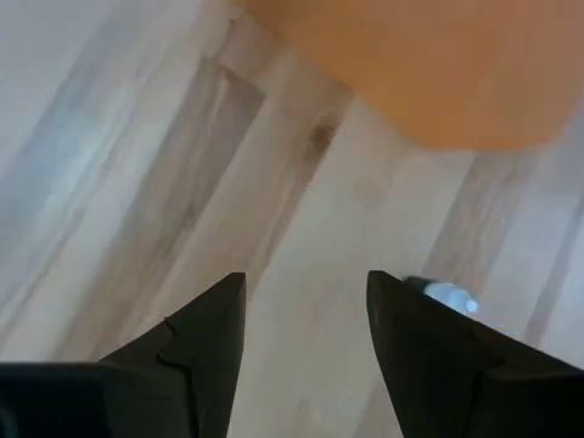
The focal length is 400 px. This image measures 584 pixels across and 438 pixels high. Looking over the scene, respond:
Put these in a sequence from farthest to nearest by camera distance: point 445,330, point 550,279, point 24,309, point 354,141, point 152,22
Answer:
1. point 550,279
2. point 354,141
3. point 152,22
4. point 24,309
5. point 445,330

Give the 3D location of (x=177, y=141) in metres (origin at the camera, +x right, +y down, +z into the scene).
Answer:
(-0.059, -0.039, 0.198)

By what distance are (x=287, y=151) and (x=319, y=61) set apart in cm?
5.5

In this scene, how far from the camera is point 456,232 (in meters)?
0.250

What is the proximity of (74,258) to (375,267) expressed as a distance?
0.160 metres

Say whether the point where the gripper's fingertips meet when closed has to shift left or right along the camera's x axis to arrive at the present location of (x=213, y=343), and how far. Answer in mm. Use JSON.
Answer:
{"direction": "left", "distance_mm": 20}

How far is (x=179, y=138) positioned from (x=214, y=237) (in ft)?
0.177

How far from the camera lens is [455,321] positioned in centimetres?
7.5

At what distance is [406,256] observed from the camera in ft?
0.782

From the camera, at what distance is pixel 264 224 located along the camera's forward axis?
21.1 centimetres

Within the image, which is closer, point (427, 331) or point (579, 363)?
point (427, 331)

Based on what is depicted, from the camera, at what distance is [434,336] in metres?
0.069

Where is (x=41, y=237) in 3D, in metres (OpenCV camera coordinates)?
(-0.117, 0.009, 0.177)

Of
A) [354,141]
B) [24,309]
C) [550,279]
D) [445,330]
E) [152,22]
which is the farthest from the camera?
[550,279]

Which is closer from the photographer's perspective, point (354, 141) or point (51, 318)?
point (51, 318)

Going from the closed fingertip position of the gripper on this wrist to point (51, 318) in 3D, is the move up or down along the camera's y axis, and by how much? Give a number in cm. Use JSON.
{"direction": "down", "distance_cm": 2.6}

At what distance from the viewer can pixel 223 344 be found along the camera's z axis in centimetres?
7.8

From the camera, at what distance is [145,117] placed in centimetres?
19.3

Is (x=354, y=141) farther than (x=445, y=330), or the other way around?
(x=354, y=141)

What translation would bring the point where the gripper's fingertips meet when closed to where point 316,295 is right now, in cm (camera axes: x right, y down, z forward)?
(0.9, 2.2, 11.0)

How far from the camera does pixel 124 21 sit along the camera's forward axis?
7.52 inches

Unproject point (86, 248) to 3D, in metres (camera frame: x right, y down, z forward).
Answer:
(-0.098, 0.014, 0.184)

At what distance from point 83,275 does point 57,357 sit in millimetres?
40

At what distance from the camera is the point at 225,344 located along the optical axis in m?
0.080

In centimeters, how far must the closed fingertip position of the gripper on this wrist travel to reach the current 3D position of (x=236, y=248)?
10.3

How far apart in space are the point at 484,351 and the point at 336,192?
0.543ft
